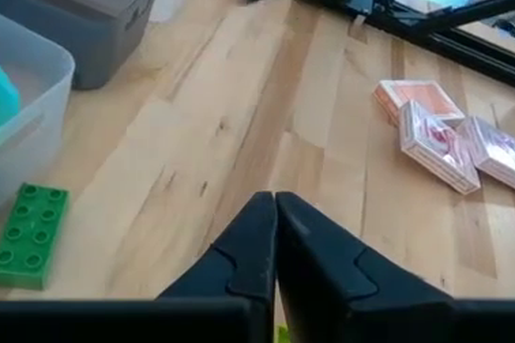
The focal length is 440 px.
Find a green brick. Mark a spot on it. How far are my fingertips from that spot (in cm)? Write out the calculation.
Where the fingertips would meet: at (279, 212), depth ≈ 11.0 cm
Green brick: at (27, 240), depth ≈ 27.1 cm
Ahead = object depth - fingertip depth = 27.1 - 11.0 = 16.1 cm
Right of the fingertips ≈ -14.0 cm
Down from the fingertips ≈ 4.5 cm
Distance = √(ahead² + right² + down²) = √(16.1² + (-14.0)² + 4.5²) = 21.8 cm
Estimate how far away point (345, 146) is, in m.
0.45
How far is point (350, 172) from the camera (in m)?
0.42
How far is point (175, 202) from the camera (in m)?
0.34
